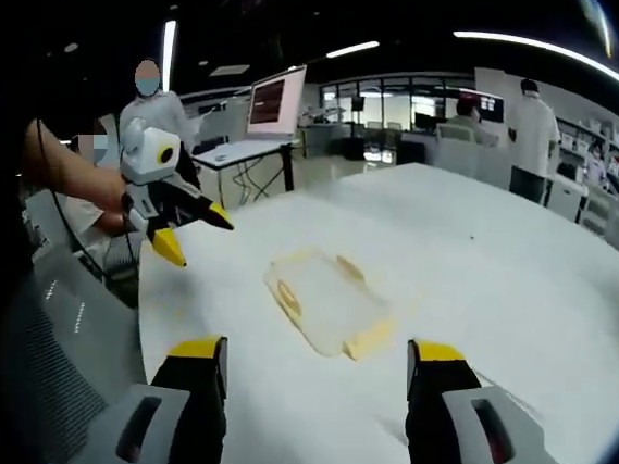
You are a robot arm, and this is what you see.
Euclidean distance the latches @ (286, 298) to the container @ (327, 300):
2.3 inches
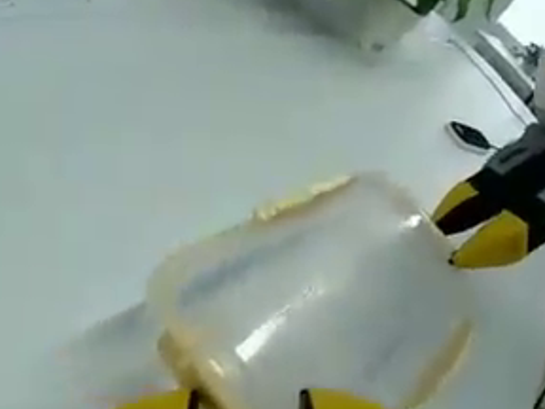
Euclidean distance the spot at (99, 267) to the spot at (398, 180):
12.1 inches
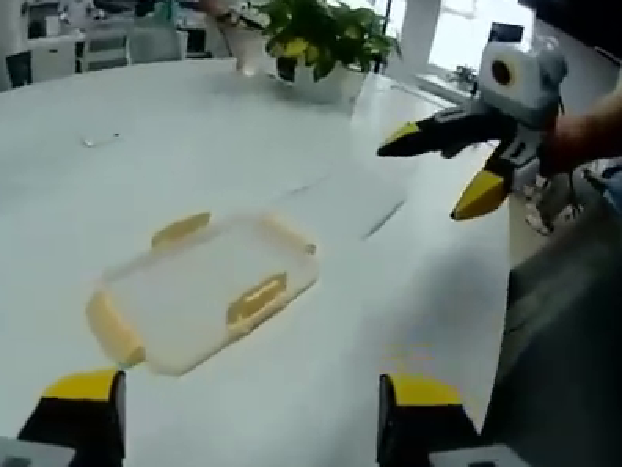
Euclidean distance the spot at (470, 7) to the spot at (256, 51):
191.3 inches
